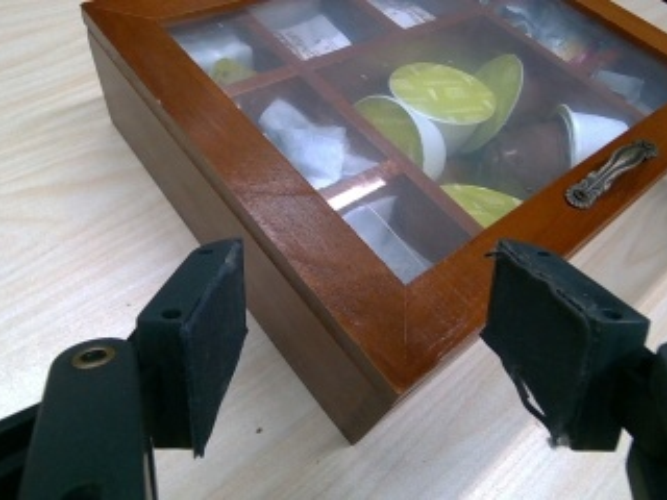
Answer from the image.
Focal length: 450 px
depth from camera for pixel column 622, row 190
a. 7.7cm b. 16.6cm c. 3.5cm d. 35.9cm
b
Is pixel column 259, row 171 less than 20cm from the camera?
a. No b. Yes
b
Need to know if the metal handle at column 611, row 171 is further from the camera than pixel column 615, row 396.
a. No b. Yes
b
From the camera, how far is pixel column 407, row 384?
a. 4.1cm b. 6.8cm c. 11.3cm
c
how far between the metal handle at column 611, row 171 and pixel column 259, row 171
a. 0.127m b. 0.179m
a
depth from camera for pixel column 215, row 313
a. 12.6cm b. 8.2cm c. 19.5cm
b
